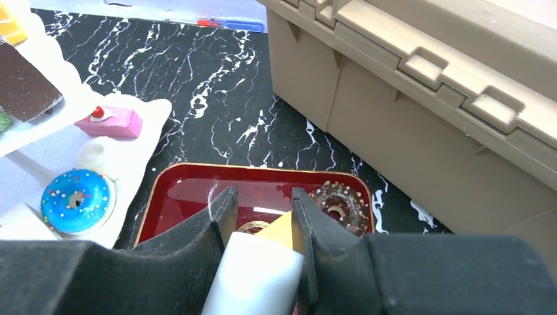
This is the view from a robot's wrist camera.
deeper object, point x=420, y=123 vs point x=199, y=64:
point x=199, y=64
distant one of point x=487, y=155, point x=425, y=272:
point x=487, y=155
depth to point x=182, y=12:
51 cm
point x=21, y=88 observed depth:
19 cm
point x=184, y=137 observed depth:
37 cm
